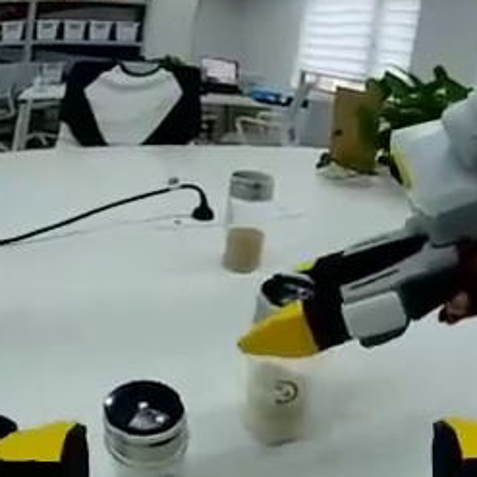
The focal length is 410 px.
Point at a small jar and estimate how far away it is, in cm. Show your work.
Location: (248, 209)
Opposite edges: (240, 270), (254, 171)
Apparent span = √((254 - 240)² + (270 - 171)²) = 100 px
Actual span ≈ 12.8 cm
Depth = focal length · actual span / apparent span = 410 · 12.8 / 100 = 52.5 cm
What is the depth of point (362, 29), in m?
3.210
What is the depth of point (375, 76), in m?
3.168
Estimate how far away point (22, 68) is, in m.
3.383
